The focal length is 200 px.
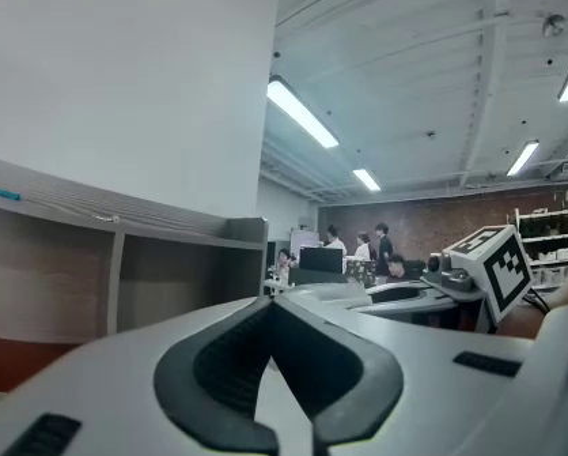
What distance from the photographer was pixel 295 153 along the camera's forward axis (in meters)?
3.32

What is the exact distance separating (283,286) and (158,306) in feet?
8.12

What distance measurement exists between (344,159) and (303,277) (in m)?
2.05

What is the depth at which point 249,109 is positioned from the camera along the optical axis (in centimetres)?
54.3

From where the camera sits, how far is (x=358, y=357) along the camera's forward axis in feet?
0.20

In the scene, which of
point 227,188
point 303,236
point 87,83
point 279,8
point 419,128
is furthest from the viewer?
point 303,236

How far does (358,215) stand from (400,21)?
4.46 meters

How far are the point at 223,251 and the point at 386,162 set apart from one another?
3878mm

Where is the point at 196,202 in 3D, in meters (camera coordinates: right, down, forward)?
(-0.192, -0.053, 0.421)

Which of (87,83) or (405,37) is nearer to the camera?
(87,83)

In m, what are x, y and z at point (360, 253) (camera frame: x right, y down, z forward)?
(1.392, 0.490, 3.689)

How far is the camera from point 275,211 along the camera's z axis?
4.67 meters

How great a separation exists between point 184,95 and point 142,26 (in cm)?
20.3

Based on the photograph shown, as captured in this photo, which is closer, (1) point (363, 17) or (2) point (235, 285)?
(2) point (235, 285)

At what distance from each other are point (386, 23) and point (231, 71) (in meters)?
1.52

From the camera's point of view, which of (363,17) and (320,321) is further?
(363,17)

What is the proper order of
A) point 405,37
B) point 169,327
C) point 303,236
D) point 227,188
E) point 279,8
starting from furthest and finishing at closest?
point 303,236, point 405,37, point 279,8, point 227,188, point 169,327

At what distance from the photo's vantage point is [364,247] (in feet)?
12.06

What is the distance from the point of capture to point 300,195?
545.9 cm

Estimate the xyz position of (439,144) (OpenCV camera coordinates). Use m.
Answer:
(2.471, -1.194, 2.645)

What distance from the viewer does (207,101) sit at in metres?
0.42

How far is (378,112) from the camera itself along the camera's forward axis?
2.12 meters

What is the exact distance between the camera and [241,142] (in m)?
0.52
